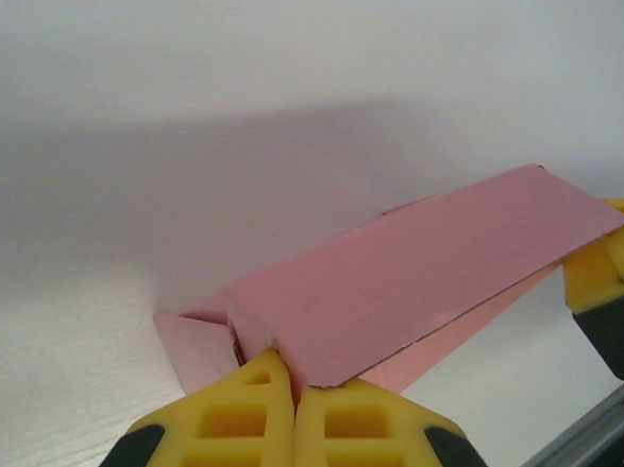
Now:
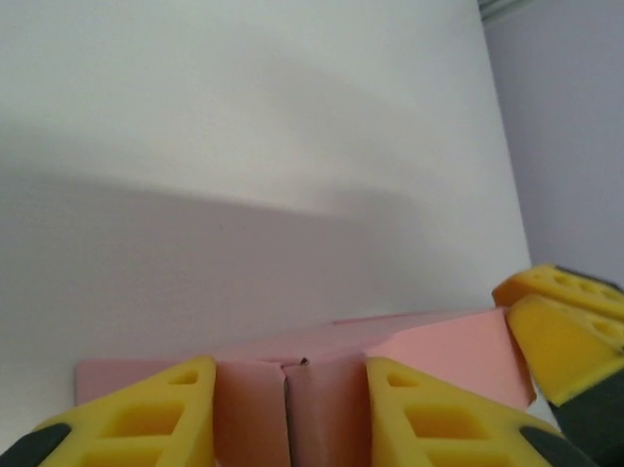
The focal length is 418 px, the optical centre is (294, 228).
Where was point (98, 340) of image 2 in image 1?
[202, 252]
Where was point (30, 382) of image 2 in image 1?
[160, 285]
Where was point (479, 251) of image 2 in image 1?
[592, 135]
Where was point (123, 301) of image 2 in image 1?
[217, 222]
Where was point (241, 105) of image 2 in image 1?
[300, 28]
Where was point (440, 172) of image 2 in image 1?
[540, 52]
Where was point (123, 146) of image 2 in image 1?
[198, 92]
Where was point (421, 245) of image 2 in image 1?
[511, 139]
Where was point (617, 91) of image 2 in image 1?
out of view
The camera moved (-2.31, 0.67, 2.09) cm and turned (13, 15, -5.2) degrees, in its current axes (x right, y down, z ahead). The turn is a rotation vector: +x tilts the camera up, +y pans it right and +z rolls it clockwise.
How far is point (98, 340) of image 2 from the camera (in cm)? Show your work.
Same point in image 1: (202, 252)
Lens distortion: small
With the camera's turn undone = (202, 252) rotated by (-13, -15, 5.2) degrees = (63, 343)
Shift in x = 63 - 98 = -35 px
Pixels from centre = 63 - 294 = -231 px
Depth = (focal length · move right - pixels from centre · move ahead) / shift = (418 · (-2.31) - (-231) · 2.09) / (-35) = (-965.58 - (-482.79)) / (-35) = -482.79 / (-35) = 13.8 cm
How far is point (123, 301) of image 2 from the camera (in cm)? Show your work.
Same point in image 1: (217, 222)
Lens distortion: small
With the camera's turn undone = (217, 222) rotated by (-13, -15, 5.2) degrees = (88, 309)
Shift in x = 88 - 123 = -35 px
Pixels from centre = 88 - 294 = -206 px
Depth = (focal length · move right - pixels from centre · move ahead) / shift = (418 · (-2.31) - (-206) · 2.09) / (-35) = (-965.58 - (-430.54)) / (-35) = -535.04 / (-35) = 15.3 cm
